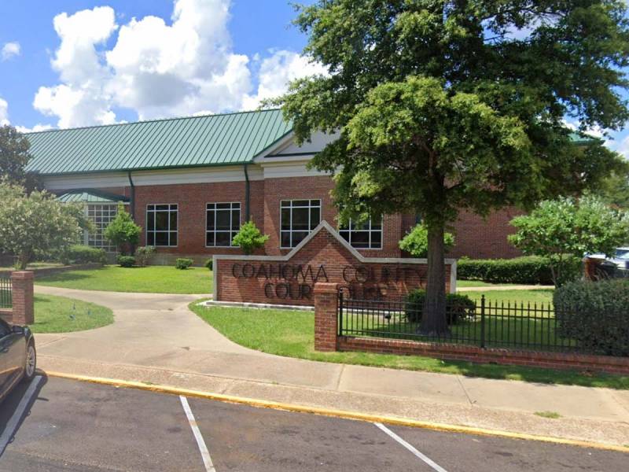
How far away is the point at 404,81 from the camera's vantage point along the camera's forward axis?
840 cm

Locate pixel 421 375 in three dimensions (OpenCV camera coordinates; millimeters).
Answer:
(1751, 2293, 7645)

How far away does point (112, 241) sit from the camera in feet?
92.8

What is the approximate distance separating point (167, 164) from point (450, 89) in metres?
24.0

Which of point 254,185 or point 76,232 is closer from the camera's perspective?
point 76,232

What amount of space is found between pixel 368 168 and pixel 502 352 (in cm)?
404

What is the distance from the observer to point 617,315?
783 centimetres

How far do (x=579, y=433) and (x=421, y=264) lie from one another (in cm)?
765

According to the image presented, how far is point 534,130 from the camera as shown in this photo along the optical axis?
802cm

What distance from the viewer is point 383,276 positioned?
13281 mm

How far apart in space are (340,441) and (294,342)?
4.46m

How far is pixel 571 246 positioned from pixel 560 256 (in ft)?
3.26

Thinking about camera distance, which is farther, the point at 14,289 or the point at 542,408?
the point at 14,289

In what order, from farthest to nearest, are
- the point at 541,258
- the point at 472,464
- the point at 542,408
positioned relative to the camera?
the point at 541,258 → the point at 542,408 → the point at 472,464

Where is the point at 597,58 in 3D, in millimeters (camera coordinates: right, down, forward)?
(4879, -3061, 8031)

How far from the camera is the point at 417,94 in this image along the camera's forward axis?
286 inches

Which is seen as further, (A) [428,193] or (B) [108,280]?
(B) [108,280]

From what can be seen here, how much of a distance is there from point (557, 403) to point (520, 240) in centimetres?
1039

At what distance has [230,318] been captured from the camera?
12344 millimetres

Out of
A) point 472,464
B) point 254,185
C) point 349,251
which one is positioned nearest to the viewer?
point 472,464

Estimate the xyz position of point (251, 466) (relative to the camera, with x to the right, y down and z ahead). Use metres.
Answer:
(-0.60, 2.21, 4.46)

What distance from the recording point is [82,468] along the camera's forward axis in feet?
14.1

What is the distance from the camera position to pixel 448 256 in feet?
77.4
